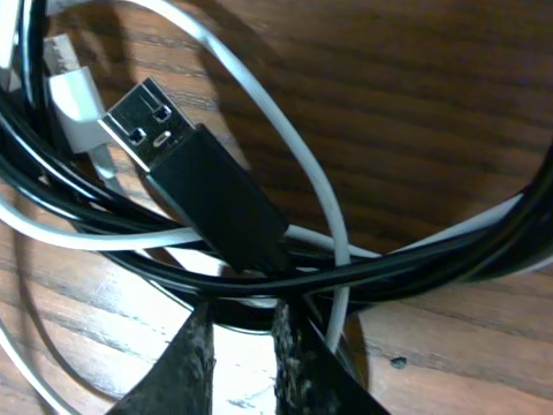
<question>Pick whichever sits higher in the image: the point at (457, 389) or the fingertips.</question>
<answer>The fingertips.</answer>
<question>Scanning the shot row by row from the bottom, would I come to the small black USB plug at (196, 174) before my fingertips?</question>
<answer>No.</answer>
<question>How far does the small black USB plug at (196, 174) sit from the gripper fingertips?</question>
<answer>Roughly 1.8 inches.</answer>
